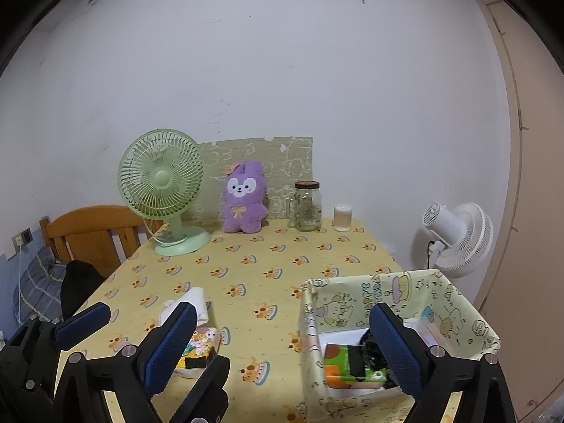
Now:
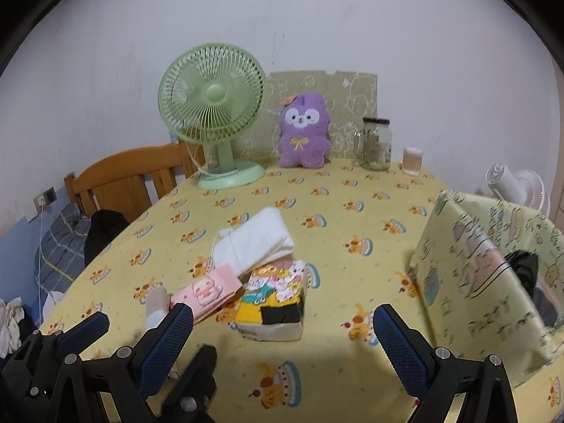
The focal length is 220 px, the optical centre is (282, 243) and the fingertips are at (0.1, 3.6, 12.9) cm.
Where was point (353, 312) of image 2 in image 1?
[249, 362]
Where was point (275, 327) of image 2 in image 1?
[192, 370]
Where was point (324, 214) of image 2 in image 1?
[246, 283]
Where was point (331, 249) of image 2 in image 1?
[243, 315]
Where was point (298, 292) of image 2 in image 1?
[208, 349]
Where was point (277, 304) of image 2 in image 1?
[195, 356]
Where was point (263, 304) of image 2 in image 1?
[186, 356]
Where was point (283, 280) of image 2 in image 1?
[201, 340]
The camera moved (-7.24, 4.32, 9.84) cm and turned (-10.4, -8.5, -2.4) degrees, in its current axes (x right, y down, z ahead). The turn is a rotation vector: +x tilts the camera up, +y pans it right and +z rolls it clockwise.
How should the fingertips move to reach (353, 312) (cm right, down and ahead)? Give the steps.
Same point in image 1: (249, 362)
Lens distortion: too large to triangulate
Estimated depth ~ 18.2 cm
Right of the camera ~ 6.4 cm
Down from the camera ~ 6.1 cm
Offset = (right, down, depth) - fingertips = (6.4, 6.1, 18.2) - (0.1, 3.6, 12.9) = (6.3, 2.5, 5.3) cm
Would the fingertips close on that exact spot? no
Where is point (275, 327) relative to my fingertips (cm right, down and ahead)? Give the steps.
Same point in image 1: (192, 370)
Lens distortion: too large to triangulate
Estimated depth ~ 15.3 cm
Right of the camera ~ -0.5 cm
Down from the camera ~ 6.1 cm
Offset = (right, down, depth) - fingertips = (-0.5, 6.1, 15.3) - (0.1, 3.6, 12.9) = (-0.6, 2.5, 2.4) cm
Would the fingertips close on that exact spot? no
